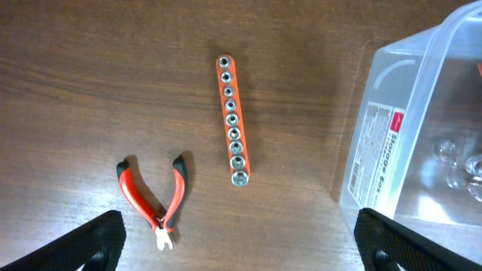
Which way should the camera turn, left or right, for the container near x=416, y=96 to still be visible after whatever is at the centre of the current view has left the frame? Right.
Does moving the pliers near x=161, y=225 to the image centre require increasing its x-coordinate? Yes.
